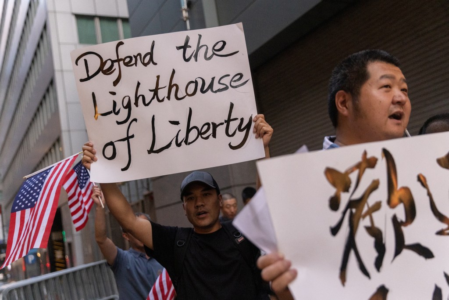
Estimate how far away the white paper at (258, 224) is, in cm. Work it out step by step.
Edges: (259, 188), (276, 251)
Actual span ≈ 21.2 cm
Apparent span = √((276 - 259)² + (251 - 188)²) = 65 px
Focal length ≈ 480 px
Distance from the camera = focal length × actual span / apparent span = 480 × 21.2 / 65 = 156.6 cm
